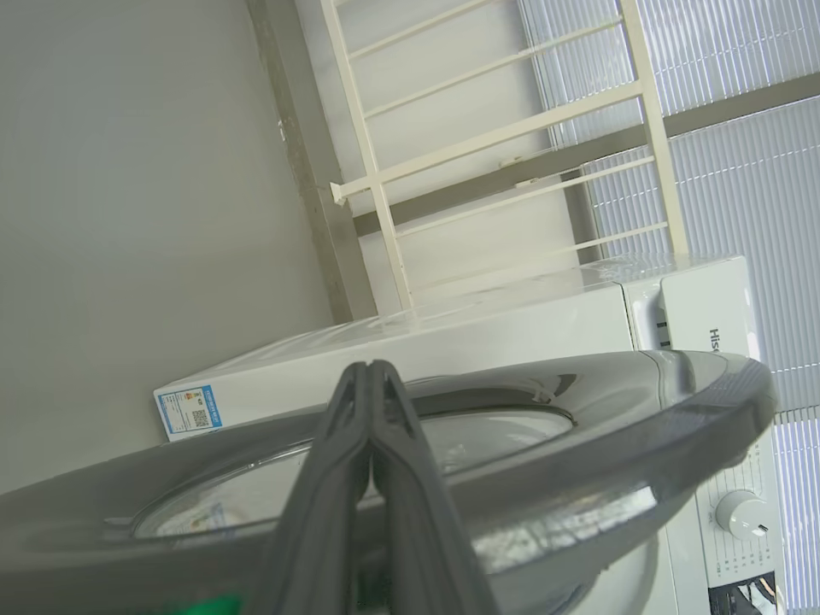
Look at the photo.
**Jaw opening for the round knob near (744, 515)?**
6.2 centimeters

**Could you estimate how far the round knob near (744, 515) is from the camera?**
Roughly 43.0 centimeters.

